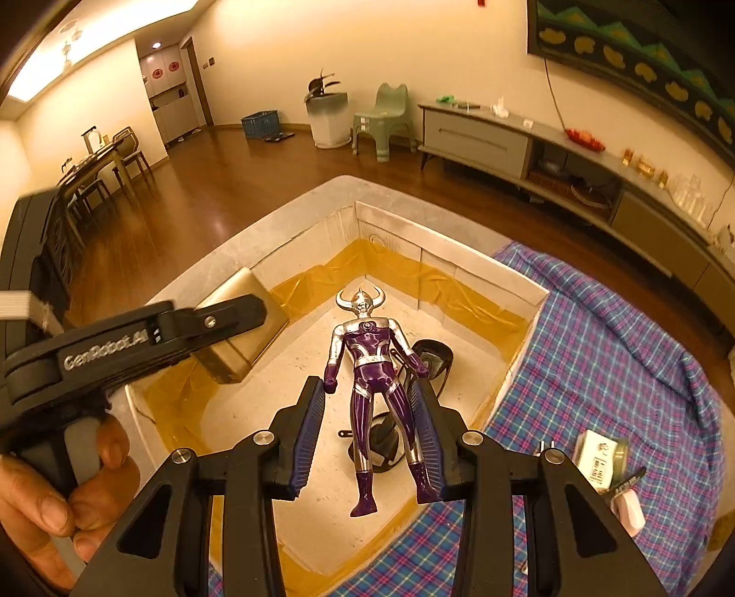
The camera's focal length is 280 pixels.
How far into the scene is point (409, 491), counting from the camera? ~21.8 cm
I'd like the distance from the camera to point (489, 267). ~22.4 cm
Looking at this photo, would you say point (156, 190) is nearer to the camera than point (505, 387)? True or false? false
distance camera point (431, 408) ~8.9 cm
